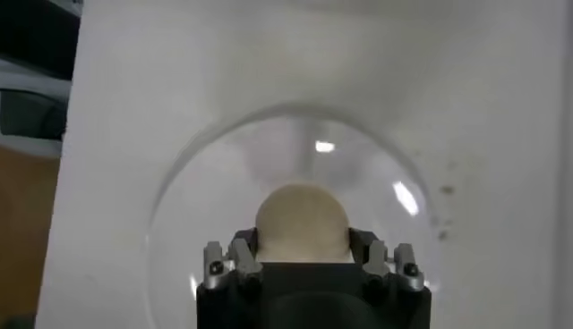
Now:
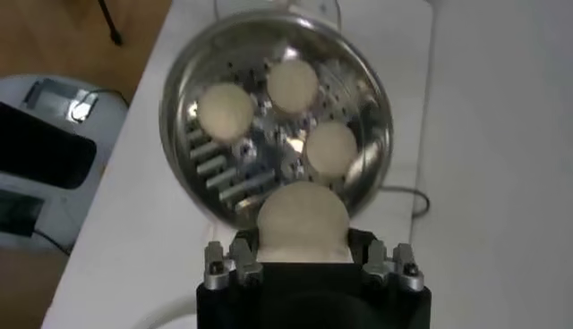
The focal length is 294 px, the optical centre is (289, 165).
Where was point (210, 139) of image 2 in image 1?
out of view
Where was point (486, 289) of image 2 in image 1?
out of view
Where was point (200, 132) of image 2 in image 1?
out of view
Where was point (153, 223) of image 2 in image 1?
[179, 17]
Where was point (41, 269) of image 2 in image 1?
hidden
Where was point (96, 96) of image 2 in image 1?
out of view
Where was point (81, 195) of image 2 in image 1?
hidden
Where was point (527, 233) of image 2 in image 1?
out of view
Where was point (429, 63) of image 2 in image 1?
out of view
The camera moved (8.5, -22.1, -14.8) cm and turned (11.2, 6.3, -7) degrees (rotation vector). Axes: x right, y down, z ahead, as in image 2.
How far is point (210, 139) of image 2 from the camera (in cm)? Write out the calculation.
In image 1: out of view, so can't triangulate
Estimated depth ≈ 40.4 cm
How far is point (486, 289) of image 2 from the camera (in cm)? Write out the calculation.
In image 1: out of view, so can't triangulate
Estimated depth ≈ 58.9 cm
